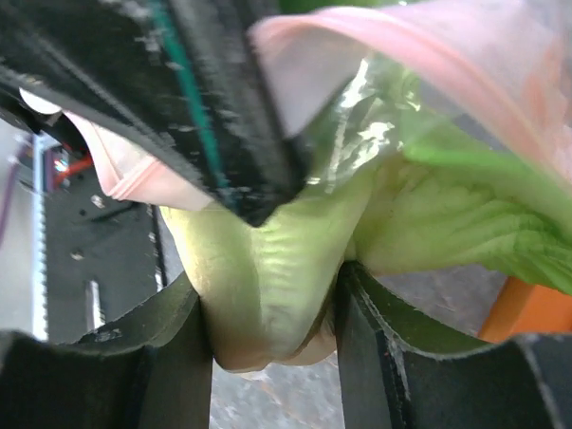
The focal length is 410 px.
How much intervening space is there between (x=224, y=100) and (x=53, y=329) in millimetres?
377

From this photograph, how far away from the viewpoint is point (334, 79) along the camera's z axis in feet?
0.232

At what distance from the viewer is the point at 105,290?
0.362 meters

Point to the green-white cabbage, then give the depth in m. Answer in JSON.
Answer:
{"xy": [271, 277], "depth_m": 0.099}

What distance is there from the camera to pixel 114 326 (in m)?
0.081

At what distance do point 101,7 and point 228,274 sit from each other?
0.062m

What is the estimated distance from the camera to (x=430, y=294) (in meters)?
0.303

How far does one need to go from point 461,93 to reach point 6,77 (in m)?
0.080

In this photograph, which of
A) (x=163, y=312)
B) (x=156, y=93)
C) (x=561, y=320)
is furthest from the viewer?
(x=561, y=320)

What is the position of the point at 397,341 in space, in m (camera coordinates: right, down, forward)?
(0.019, 0.022, 0.071)

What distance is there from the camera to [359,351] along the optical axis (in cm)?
10.1

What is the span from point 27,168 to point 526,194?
1.580 ft

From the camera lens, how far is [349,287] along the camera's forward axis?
110 millimetres

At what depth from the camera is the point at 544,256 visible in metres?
0.107

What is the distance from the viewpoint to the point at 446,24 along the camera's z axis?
0.229ft

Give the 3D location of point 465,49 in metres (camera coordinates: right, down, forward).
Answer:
(0.030, -0.028, 0.069)

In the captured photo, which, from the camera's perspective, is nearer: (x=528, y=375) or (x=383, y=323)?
(x=528, y=375)

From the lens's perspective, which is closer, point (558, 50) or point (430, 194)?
point (558, 50)
